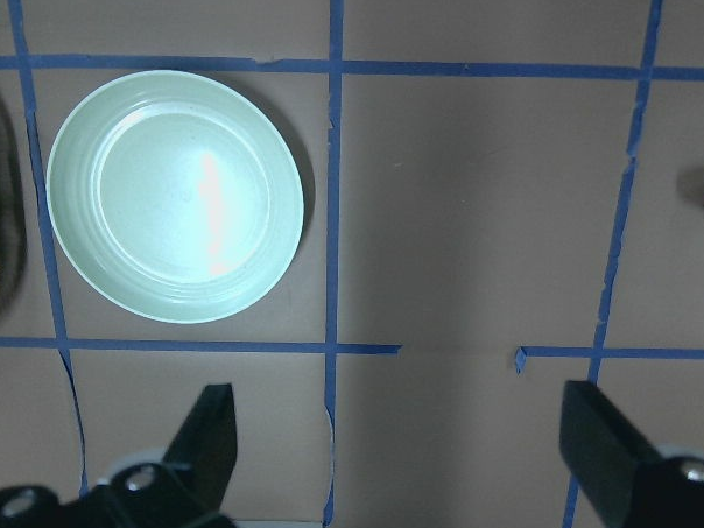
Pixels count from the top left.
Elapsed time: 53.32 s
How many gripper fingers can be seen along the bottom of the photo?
Two

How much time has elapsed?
The elapsed time is 53.32 s.

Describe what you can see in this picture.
A round pale green plate sits on a grey-brown surface marked with a grid of blue tape, with two dark gripper fingers at the bottom corners and dark blurry shapes at the left and right edges.

Tell me the distance from the viewpoint to the pale green plate located at (173, 195). Use centimetres. Digits only.
44.2

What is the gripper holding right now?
Nothing

